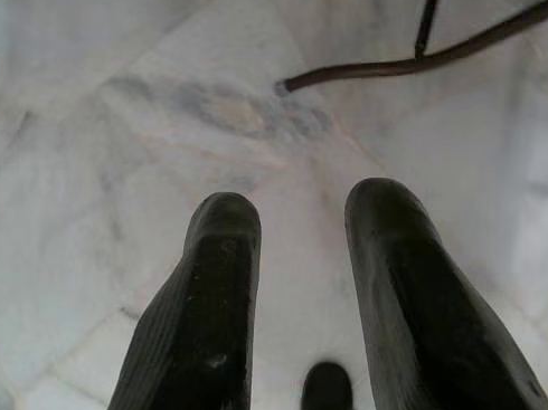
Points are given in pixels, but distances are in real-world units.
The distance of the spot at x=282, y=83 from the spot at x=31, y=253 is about 46.9 cm.
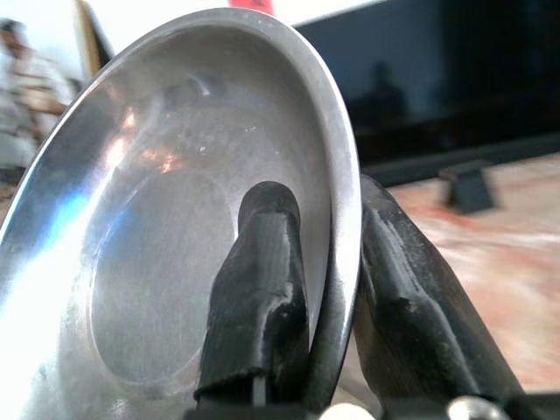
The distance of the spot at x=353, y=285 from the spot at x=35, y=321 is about 16.7 cm.
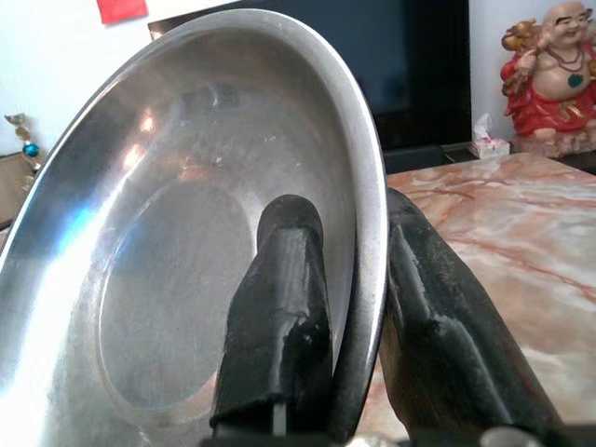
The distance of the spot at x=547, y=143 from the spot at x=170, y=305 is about 135.1 cm.
